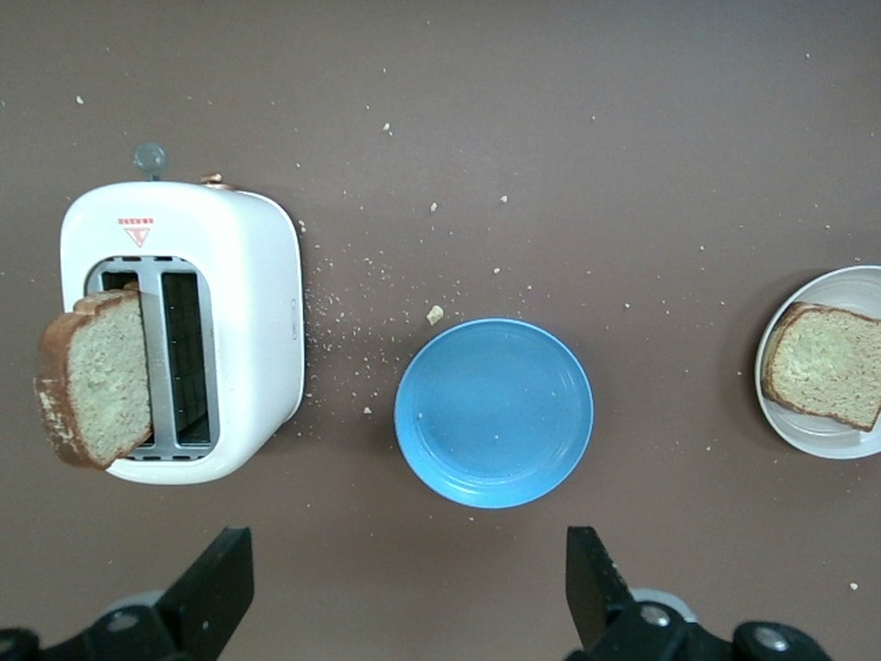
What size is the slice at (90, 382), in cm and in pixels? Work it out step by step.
Physical size: about 10.4 cm
Edges: (83, 299), (99, 467)
Size in the image = sqrt((99 - 83)^2 + (467 - 299)^2) = 169 px
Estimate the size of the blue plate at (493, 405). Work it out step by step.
Physical size: about 19.7 cm
Edges: (395, 413), (592, 413)
Size in the image = 592 - 395 = 197 px
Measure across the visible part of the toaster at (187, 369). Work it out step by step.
Physical size: about 21.6 cm
Edges: (175, 182), (195, 482)
Size in the image = sqrt((195 - 175)^2 + (482 - 182)^2) = 301 px
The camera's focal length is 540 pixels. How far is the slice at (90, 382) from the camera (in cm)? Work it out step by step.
Distance from the camera = focal length * physical size / size in the image = 540 * 10.4 / 169 = 33.2 cm
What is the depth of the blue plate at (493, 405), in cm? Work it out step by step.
Distance from the camera = focal length * physical size / size in the image = 540 * 19.7 / 197 = 54.0 cm
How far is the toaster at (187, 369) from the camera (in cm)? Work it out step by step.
Distance from the camera = focal length * physical size / size in the image = 540 * 21.6 / 301 = 38.8 cm
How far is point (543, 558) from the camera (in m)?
0.588
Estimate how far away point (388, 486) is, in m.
0.570
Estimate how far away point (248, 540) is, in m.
0.157
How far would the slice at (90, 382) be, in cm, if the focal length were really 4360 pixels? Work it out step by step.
Distance from the camera = focal length * physical size / size in the image = 4360 * 10.4 / 169 = 268.3 cm
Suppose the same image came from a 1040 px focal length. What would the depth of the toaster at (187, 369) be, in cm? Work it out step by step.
Distance from the camera = focal length * physical size / size in the image = 1040 * 21.6 / 301 = 74.6 cm
